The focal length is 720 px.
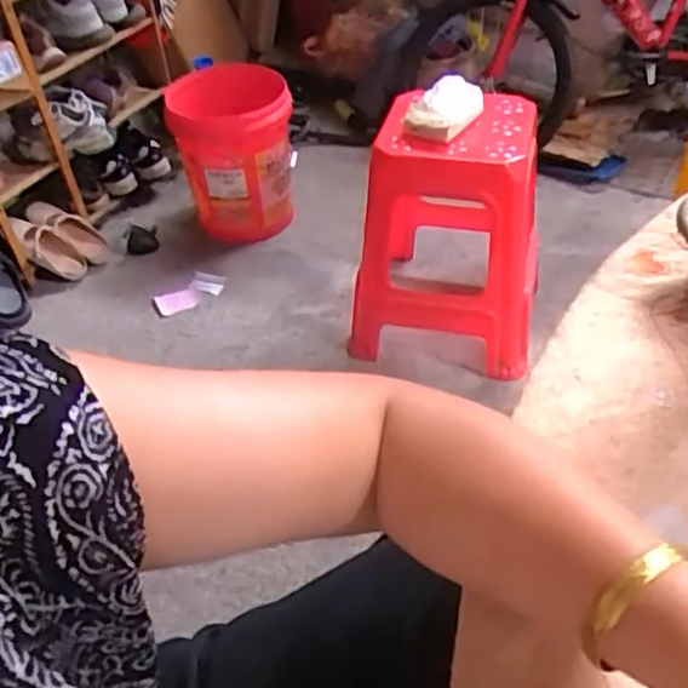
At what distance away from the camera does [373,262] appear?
53.62 inches

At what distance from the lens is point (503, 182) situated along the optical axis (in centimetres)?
122.0

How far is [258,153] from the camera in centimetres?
156.1

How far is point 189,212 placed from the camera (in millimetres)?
1823

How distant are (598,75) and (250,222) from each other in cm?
114.1

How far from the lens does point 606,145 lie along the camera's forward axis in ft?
6.304

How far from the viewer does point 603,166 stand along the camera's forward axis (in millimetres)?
1878

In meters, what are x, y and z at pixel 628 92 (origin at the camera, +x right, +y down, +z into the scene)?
(0.820, -0.726, 2.070)

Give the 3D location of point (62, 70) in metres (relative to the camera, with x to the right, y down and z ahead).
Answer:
(-0.594, -0.576, 1.511)

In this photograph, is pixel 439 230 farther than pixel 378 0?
No

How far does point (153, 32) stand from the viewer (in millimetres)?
1643

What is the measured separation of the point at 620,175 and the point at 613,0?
0.426m

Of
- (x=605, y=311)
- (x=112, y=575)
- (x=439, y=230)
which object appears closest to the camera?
(x=112, y=575)

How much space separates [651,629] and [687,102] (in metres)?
2.134

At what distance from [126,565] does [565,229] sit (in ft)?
5.689

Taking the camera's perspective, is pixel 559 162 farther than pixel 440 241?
Yes

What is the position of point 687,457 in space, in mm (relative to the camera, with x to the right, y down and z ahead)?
(176, 58, 368)

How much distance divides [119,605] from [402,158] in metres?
1.049

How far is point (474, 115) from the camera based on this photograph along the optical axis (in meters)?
1.241

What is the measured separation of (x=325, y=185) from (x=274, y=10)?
0.536m

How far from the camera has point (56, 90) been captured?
4.978 ft

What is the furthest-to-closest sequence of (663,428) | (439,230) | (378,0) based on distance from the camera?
(378,0) > (439,230) > (663,428)
